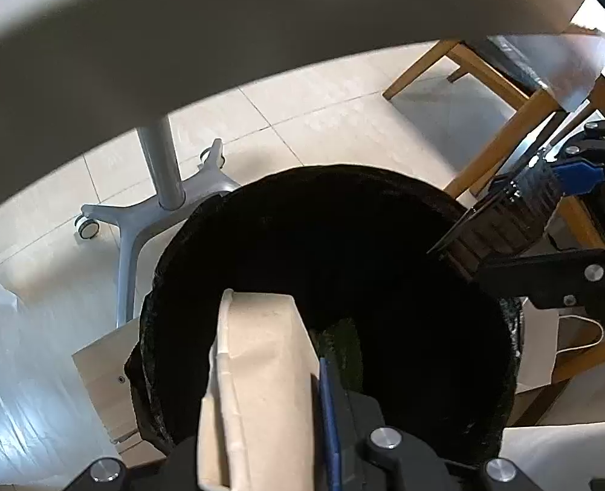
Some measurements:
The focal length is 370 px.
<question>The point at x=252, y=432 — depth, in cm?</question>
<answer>7.6 cm.</answer>
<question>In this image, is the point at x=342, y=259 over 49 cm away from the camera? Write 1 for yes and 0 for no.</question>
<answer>0</answer>
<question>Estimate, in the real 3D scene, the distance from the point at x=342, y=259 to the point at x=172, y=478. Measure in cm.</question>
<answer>25.0 cm.</answer>
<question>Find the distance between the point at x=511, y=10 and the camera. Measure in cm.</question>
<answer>10.4 cm.</answer>
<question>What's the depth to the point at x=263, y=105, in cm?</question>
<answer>119.2 cm.</answer>
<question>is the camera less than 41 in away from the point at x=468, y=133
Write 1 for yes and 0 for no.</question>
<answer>0</answer>
